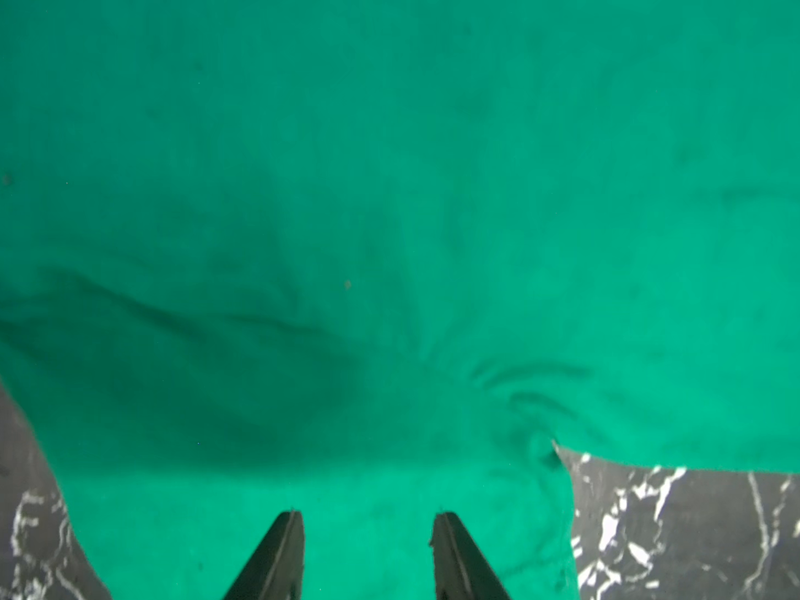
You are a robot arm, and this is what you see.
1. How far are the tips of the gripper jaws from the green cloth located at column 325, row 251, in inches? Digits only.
3.2
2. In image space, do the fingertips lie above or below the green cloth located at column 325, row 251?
below
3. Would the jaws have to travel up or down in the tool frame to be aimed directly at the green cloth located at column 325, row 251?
up
